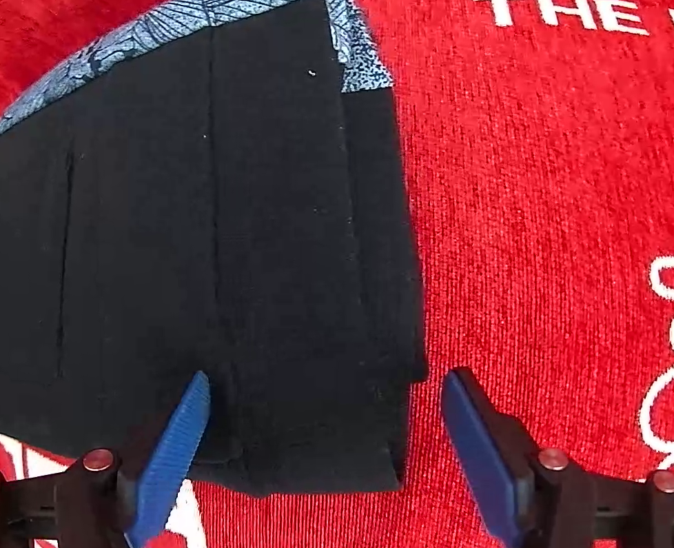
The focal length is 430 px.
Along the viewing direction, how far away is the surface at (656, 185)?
Looks like 14.9 cm.
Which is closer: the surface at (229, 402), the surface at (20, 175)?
The surface at (229, 402) is closest.
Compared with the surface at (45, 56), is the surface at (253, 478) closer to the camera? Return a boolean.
true
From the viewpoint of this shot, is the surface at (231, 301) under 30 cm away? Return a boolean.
true
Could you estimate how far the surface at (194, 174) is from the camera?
Roughly 13.8 cm.
